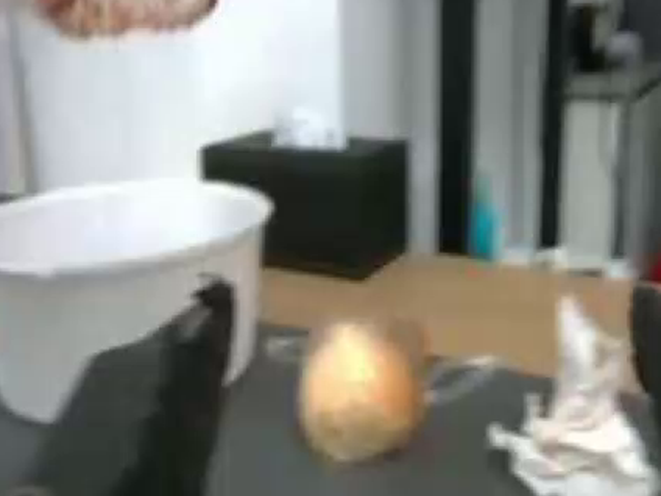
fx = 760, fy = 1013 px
pixel [401, 181] vs pixel [334, 492] nearer: Pixel [334, 492]
Distance (pixel [401, 181], pixel [247, 139]): 192 mm
depth to pixel [258, 365]: 598 mm
pixel [10, 102] range from camera: 1171 mm
pixel [247, 139] distance from lens: 935 mm
